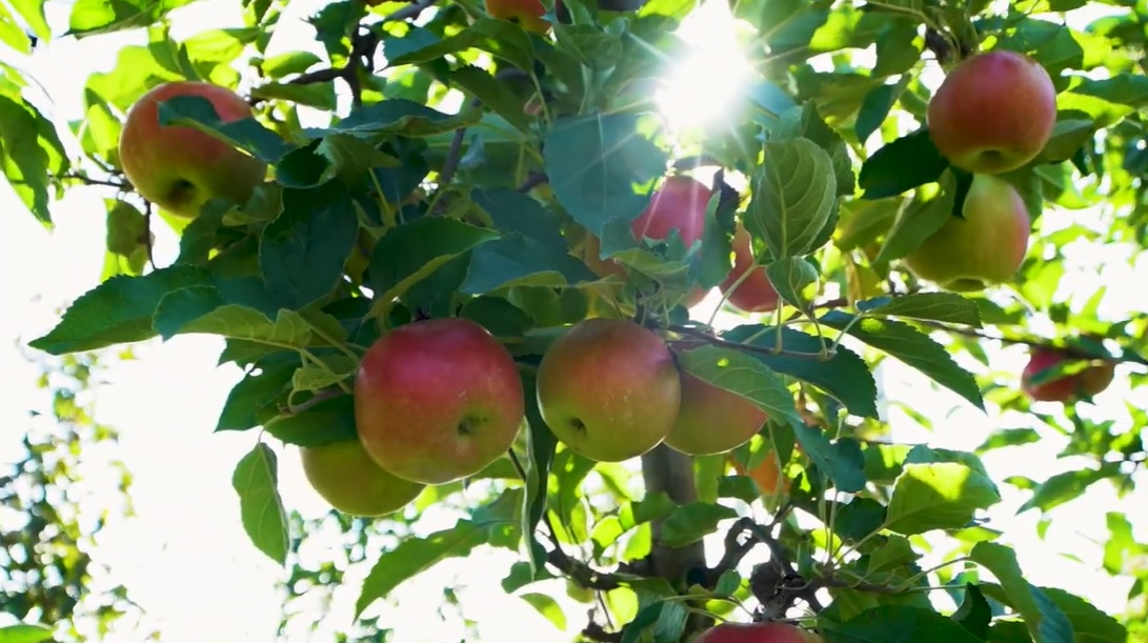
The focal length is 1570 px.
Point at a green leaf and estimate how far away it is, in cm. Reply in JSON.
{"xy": [116, 310], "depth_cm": 67.6}
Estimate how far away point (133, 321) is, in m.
0.68
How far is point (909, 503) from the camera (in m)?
0.85
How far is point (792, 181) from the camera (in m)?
0.68
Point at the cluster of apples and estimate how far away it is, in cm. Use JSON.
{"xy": [987, 148], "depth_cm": 91.2}
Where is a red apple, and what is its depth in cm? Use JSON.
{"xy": [438, 400], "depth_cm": 71.9}
